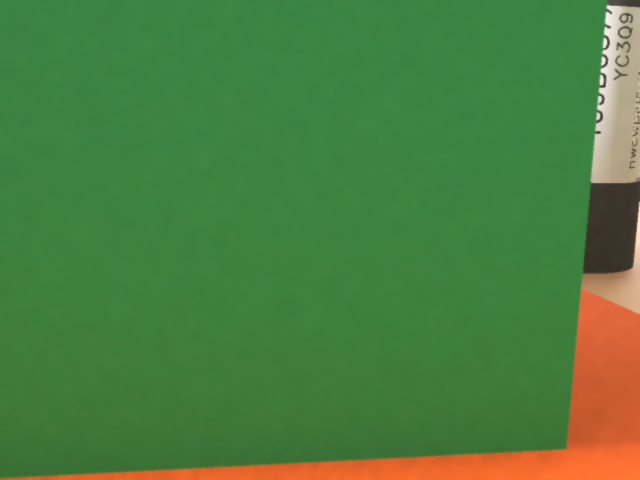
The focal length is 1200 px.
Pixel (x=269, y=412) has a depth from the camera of 28 cm.
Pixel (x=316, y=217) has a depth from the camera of 27 cm.
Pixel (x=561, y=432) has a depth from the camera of 30 cm.
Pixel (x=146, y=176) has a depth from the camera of 26 cm.
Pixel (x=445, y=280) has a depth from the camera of 29 cm.
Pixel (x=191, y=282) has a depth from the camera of 27 cm.
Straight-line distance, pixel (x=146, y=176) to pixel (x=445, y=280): 8 cm.
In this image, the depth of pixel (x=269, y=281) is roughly 27 cm.
